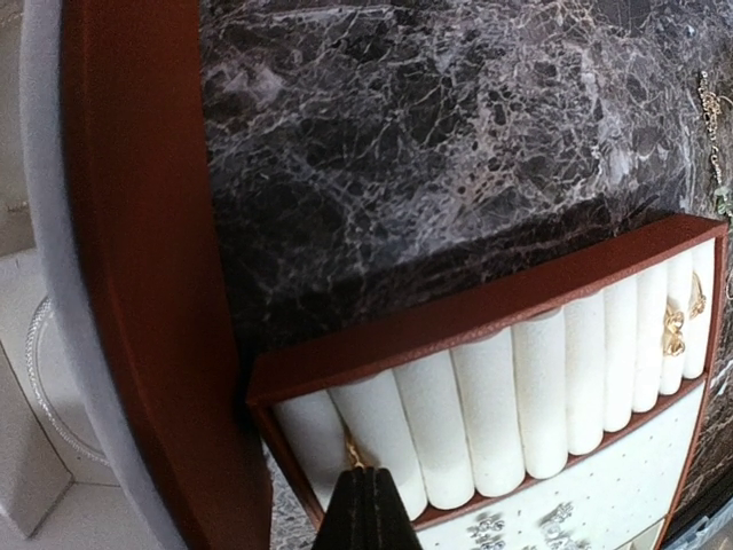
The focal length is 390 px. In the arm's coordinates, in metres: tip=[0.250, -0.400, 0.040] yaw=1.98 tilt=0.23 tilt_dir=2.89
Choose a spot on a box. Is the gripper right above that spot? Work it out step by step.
Box: at (139, 287)
Spot straight below the gripper: (354, 432)
Gap right in the image ~ -0.034 m
Gap up in the image ~ 0.062 m
Image right, in the arm's axes = (cos(yaw), sin(yaw)) = (cos(1.98), sin(1.98)) = (-0.398, 0.917)
Image up, in the arm's axes = (-sin(yaw), cos(yaw)) = (-0.917, -0.398)
Move = gap right * image right + gap up * image up = -0.034 * (-0.398, 0.917) + 0.062 * (-0.917, -0.398) = (-0.043, -0.056) m
Target = tip + move = (0.250, -0.400) + (-0.043, -0.056) = (0.207, -0.456) m
Length of the move = sqrt((-0.043)**2 + (-0.056)**2) = 0.071 m
Lined up (within 0.02 m)? 0.071 >= 0.02, so no
